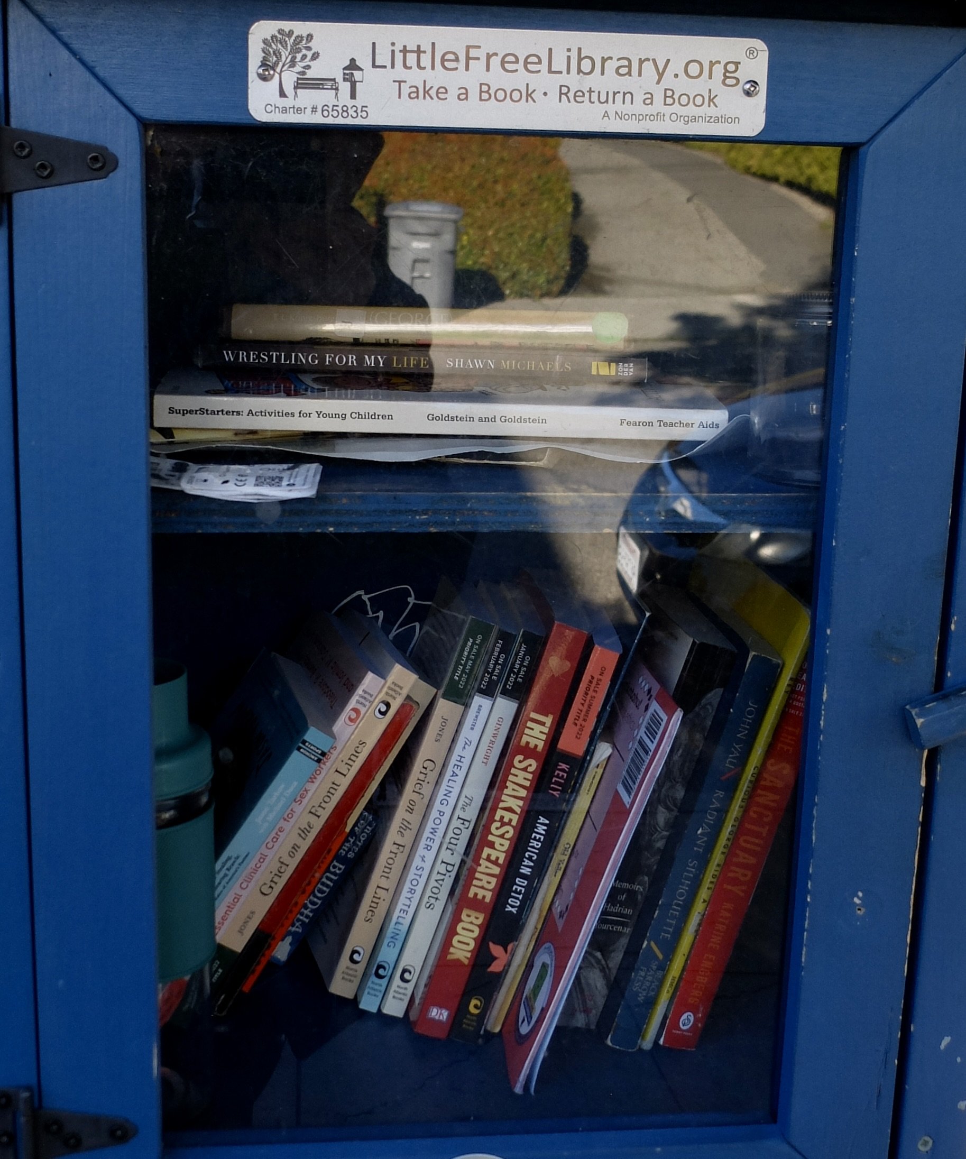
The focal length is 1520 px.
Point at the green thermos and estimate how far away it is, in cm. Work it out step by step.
Position in the image: (184, 896)
Endpoints: (174, 663), (188, 1122)
Apparent size = sqrt((188 - 174)**2 + (1122 - 663)**2) = 459 px
True size ~ 21.7 cm
Distance from the camera = focal length * true size / apparent size = 1520 * 21.7 / 459 = 71.9 cm
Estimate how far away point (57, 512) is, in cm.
64.5
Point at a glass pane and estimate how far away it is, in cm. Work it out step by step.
Position in the image: (459, 563)
Endpoints: (480, 1127), (487, 139)
Apparent size = sqrt((487 - 480)**2 + (1127 - 139)**2) = 988 px
True size ~ 48.1 cm
Distance from the camera = focal length * true size / apparent size = 1520 * 48.1 / 988 = 74.0 cm
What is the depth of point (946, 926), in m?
0.708
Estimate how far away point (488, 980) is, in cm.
78.9
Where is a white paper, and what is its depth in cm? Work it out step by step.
Position in the image: (238, 480)
Endpoints: (151, 475), (318, 485)
Apparent size = sqrt((318 - 151)**2 + (485 - 475)**2) = 167 px
True size ~ 7.6 cm
Distance from the camera = focal length * true size / apparent size = 1520 * 7.6 / 167 = 69.2 cm
